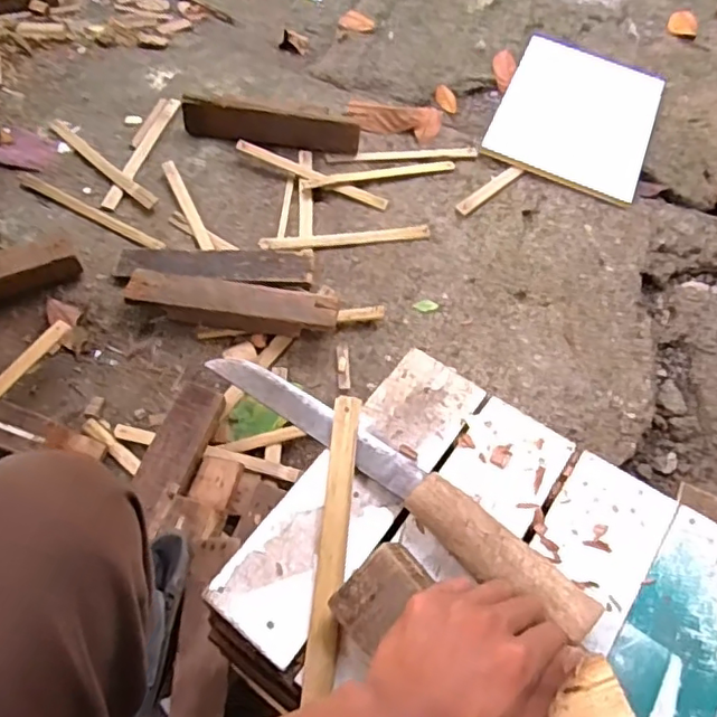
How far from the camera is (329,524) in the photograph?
503mm

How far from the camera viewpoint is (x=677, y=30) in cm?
148.9

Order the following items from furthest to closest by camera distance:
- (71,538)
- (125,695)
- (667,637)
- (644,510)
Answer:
(644,510) > (667,637) > (125,695) > (71,538)

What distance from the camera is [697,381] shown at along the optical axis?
3.405ft

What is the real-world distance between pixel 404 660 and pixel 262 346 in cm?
63.7

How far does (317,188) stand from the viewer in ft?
3.718

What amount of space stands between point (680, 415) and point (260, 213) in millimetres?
747

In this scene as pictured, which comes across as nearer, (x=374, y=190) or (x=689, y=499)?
(x=689, y=499)

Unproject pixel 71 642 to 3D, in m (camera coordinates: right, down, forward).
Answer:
(-0.139, 0.137, 0.310)

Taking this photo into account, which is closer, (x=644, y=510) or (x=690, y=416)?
(x=644, y=510)

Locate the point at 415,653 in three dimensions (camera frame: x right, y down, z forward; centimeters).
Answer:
(3.4, 17.6, 38.8)

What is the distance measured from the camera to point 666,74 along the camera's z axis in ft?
4.572

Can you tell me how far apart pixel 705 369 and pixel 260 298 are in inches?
27.83

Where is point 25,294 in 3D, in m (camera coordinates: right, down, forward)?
(-0.510, -0.098, 0.983)

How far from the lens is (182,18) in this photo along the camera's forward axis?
4.516 feet

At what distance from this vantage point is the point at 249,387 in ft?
1.958

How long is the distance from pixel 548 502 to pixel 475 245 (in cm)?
64.6

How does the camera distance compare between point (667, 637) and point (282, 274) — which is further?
point (282, 274)

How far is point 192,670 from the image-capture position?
2.267 feet

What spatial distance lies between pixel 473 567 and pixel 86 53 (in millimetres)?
1275

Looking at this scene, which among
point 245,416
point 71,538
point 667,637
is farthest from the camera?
point 245,416

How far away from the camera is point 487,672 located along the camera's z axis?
1.194ft

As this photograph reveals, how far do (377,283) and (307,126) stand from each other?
32.8 centimetres
